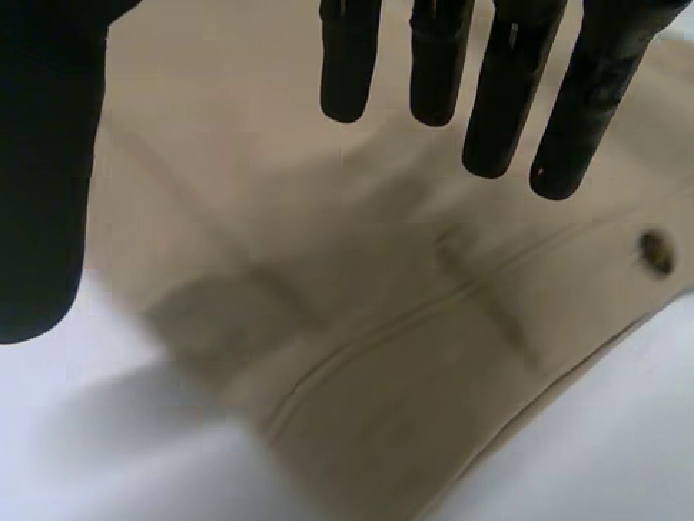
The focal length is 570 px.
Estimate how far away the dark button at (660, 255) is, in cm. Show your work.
Physical size ≈ 1.9 cm
Edges: (640, 235), (674, 268)
Size in pixels = √((674 - 640)² + (268 - 235)²) = 47 px
Depth = focal length × physical size / size in pixels = 570 × 1.9 / 47 = 23.0 cm
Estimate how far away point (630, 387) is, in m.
0.191
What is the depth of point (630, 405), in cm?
18.6
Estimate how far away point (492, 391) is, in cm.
17.0
